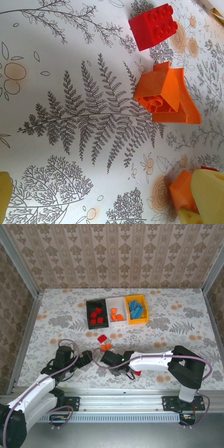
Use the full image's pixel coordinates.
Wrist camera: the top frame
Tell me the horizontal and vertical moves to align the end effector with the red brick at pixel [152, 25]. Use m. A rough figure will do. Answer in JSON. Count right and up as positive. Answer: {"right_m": 0.05, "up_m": 0.07}
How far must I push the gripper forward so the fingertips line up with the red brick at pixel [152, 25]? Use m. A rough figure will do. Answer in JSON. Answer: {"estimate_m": 0.12}
